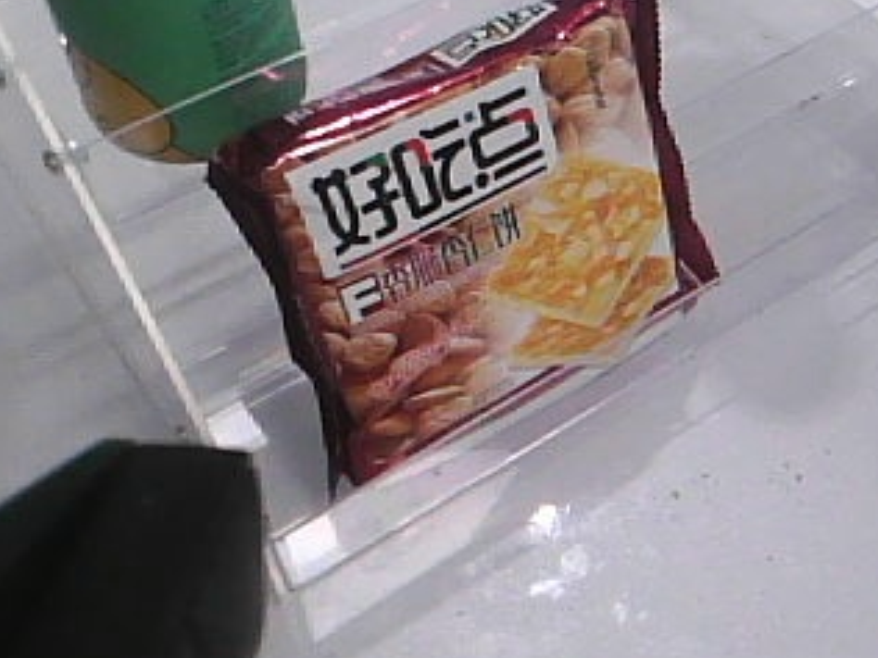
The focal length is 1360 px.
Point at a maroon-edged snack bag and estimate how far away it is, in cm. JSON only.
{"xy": [470, 223], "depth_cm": 39.9}
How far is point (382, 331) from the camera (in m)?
0.396
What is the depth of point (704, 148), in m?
0.549
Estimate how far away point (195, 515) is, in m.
0.100
